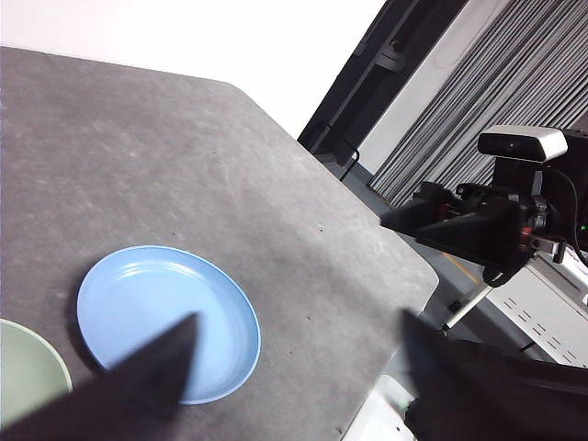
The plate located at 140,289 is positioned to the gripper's left.
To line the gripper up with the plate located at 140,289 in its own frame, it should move 18.1 cm left and 16.6 cm down.
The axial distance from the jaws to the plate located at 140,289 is 30.8 cm.
